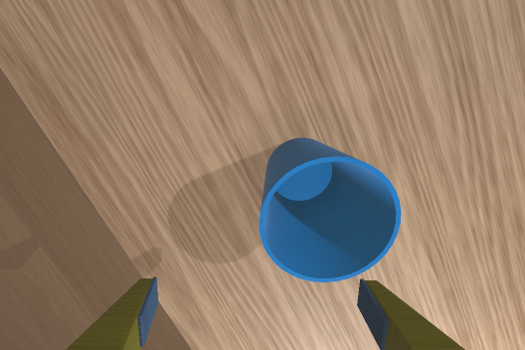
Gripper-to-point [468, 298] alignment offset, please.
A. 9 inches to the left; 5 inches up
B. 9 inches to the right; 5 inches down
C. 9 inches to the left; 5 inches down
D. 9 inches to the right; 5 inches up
B.
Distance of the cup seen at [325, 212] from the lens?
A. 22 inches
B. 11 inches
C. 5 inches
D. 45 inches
B.
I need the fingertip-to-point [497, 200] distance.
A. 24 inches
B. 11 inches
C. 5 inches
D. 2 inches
B.
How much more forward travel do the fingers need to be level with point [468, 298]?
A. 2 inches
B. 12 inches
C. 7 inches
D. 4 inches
C.
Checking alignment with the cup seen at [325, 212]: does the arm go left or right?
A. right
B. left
A.
